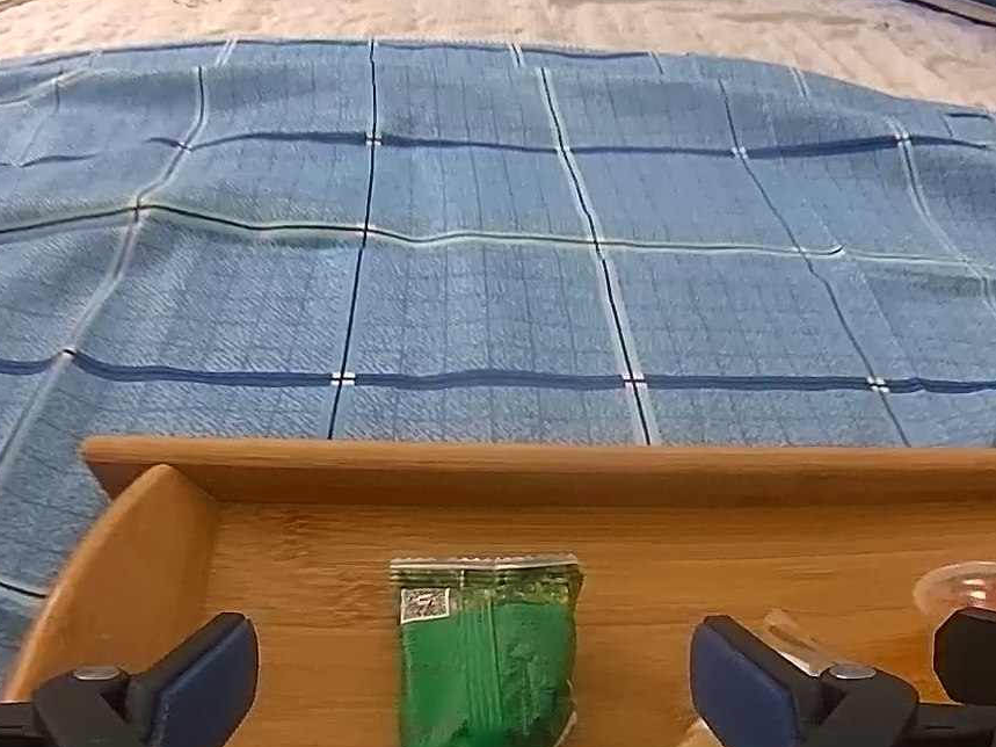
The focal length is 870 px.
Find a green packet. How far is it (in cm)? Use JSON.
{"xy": [487, 626], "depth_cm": 20.7}
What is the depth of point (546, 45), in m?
0.607
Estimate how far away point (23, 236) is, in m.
0.365
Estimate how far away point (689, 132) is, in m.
0.495
